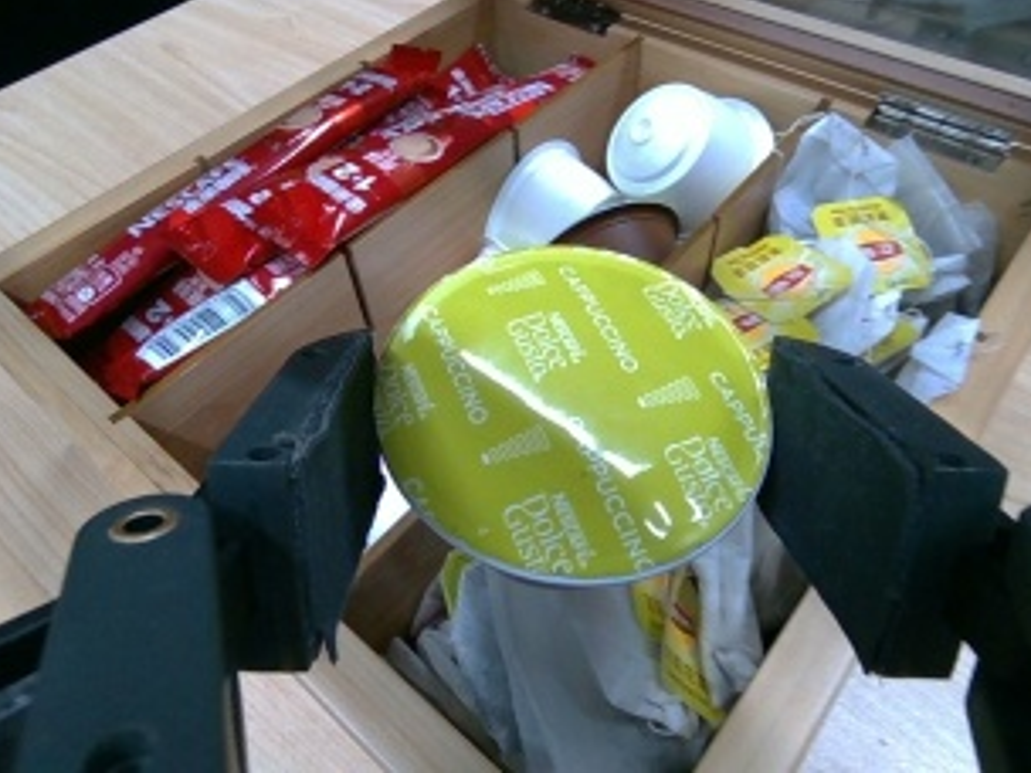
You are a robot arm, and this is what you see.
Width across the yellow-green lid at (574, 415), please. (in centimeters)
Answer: 4.7 cm
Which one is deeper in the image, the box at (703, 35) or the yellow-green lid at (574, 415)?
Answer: the box
